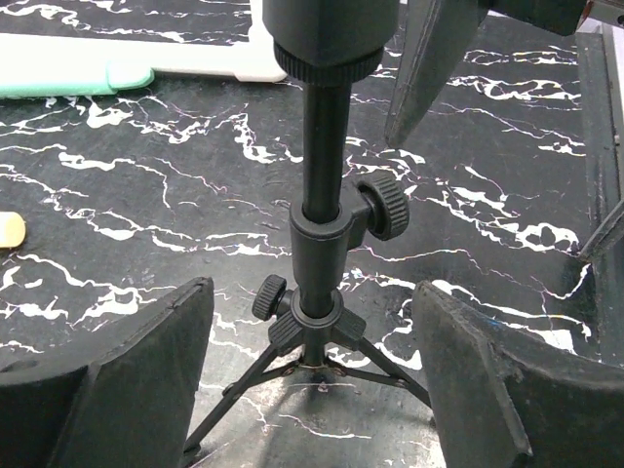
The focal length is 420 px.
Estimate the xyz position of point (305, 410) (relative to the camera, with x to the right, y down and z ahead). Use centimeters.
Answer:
(-0.4, 10.4, 24.7)

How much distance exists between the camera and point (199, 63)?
1.272 feet

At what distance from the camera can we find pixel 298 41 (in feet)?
0.287

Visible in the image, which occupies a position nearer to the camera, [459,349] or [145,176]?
[459,349]

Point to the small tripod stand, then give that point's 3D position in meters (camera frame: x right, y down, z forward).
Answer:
(327, 224), at (0.005, -0.003, 0.143)

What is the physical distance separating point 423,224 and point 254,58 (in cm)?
20.7

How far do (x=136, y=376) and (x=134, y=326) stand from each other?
1.5cm

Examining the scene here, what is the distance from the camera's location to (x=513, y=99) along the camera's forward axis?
0.378 meters

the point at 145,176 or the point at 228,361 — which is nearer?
the point at 228,361

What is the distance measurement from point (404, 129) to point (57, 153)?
12.42 inches

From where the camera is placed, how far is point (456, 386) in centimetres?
10.1

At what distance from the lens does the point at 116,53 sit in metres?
0.392

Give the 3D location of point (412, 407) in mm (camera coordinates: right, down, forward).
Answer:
(59, 102, 246)

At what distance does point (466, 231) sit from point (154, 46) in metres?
0.322

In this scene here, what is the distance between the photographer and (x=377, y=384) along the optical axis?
0.253 m

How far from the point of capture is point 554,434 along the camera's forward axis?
0.196 feet

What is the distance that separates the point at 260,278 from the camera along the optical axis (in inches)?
11.52

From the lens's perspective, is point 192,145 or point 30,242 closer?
point 30,242
